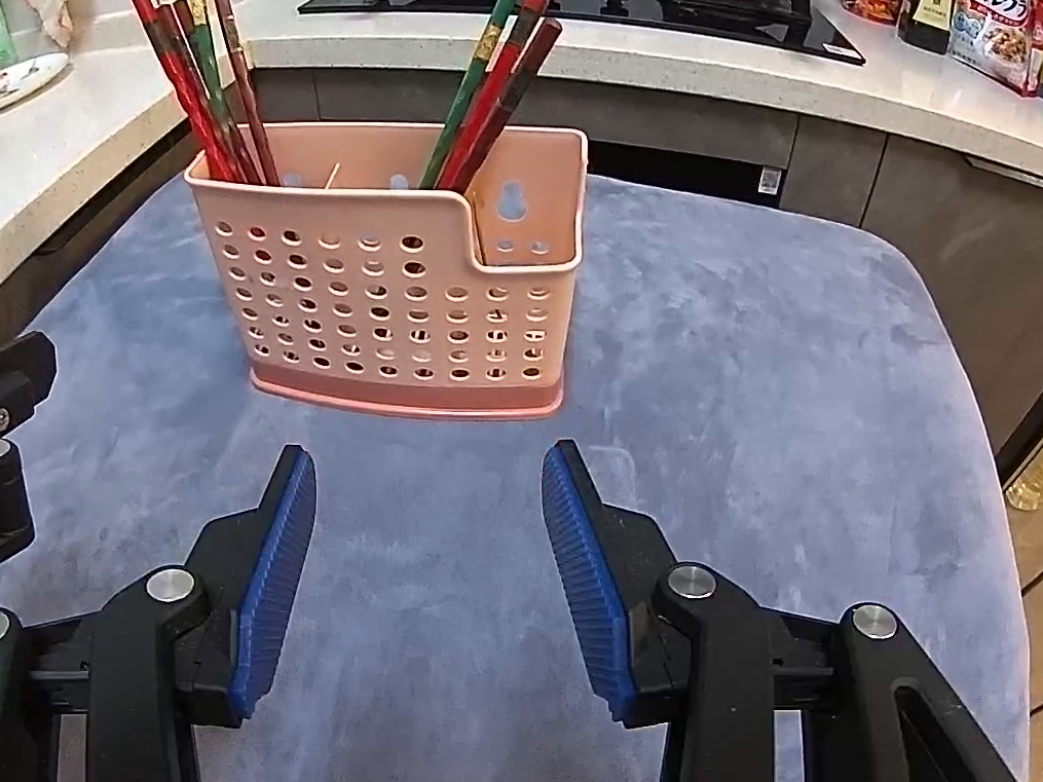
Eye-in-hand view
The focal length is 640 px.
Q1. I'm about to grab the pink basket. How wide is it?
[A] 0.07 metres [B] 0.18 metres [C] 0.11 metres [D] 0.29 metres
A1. [B]

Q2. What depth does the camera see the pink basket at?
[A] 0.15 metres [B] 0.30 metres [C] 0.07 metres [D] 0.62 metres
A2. [B]

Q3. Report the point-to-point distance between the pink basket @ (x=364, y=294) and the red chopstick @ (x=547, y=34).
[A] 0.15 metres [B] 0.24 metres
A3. [A]

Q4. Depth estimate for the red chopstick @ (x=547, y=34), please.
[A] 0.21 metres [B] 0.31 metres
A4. [A]

